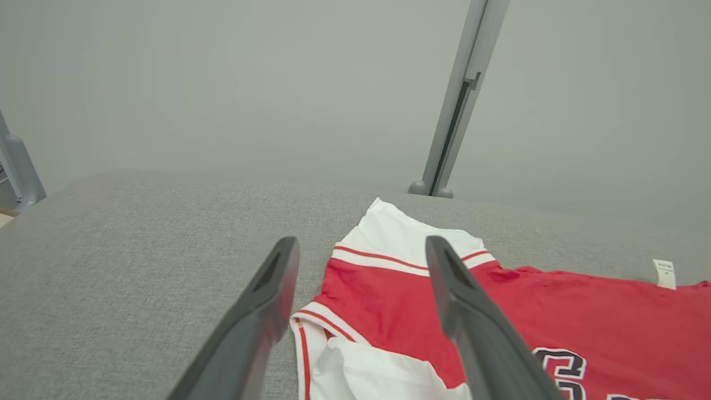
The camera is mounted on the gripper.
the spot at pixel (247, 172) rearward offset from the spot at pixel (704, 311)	50.3 cm
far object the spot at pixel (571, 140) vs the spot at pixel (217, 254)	the spot at pixel (571, 140)
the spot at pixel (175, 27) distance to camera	63.9 cm
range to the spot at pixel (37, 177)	80.3 cm
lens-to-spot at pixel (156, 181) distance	42.2 cm
